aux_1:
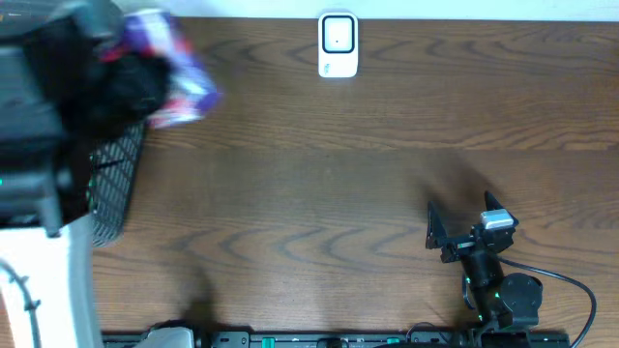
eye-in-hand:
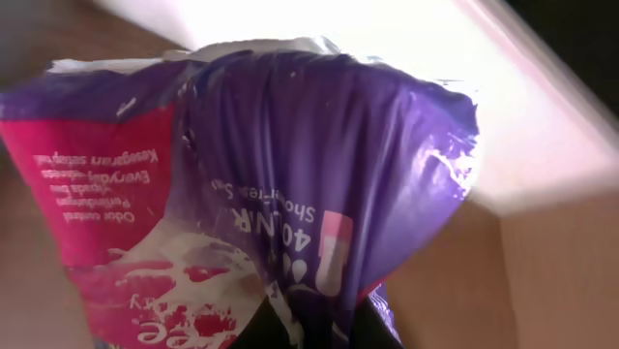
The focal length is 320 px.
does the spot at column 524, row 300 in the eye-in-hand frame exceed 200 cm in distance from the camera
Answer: no
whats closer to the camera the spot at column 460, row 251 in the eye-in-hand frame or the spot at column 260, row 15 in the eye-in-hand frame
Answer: the spot at column 260, row 15 in the eye-in-hand frame
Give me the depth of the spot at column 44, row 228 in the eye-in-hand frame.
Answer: 38.4 cm
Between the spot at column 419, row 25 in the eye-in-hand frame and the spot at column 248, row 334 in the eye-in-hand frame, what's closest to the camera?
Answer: the spot at column 248, row 334 in the eye-in-hand frame
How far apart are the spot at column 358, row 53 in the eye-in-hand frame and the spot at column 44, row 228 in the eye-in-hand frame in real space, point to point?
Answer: 52.9 cm
